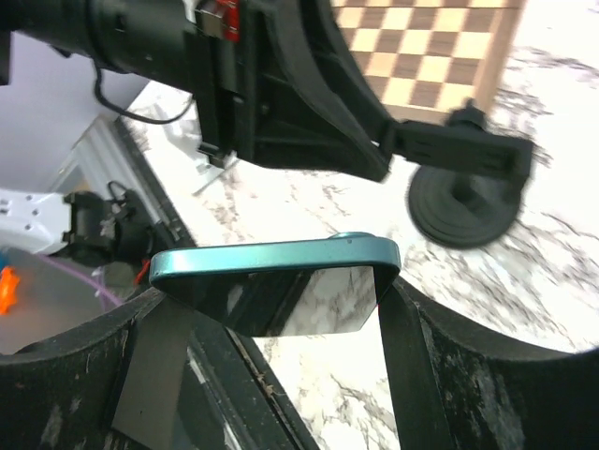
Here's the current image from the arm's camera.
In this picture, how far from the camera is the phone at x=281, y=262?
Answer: 9.2 cm
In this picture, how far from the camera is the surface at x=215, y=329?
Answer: 49.5 cm
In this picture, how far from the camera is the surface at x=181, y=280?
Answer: 9.9 cm
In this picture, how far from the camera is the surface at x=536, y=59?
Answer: 38.3 cm
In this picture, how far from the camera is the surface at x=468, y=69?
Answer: 38.6 cm
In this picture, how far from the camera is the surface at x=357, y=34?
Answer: 45.1 cm
